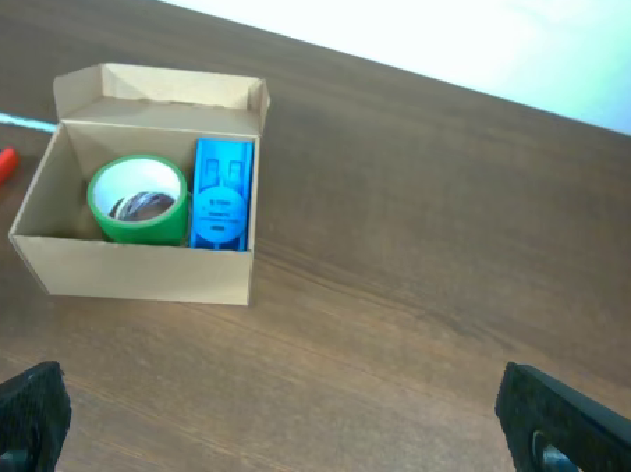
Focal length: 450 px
If the image were cropped to keep only x < width / 2, would the green tape roll be cut out?
1: yes 2: no
2
What sign is the green tape roll's horizontal offset from centre if rightward counts as positive, negative or positive?
1: positive 2: negative
2
